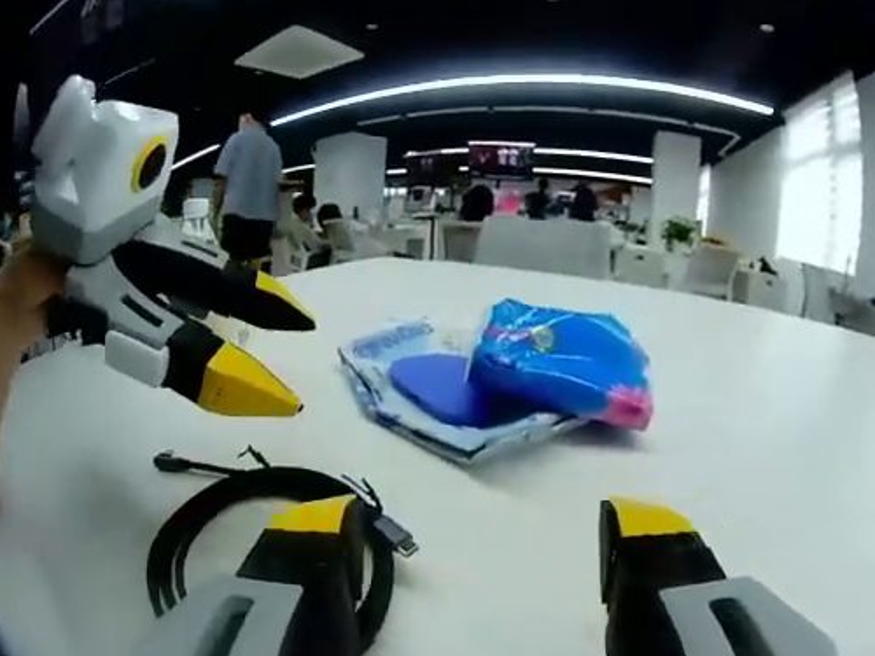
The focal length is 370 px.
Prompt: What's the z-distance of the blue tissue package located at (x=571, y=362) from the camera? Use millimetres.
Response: about 257 mm

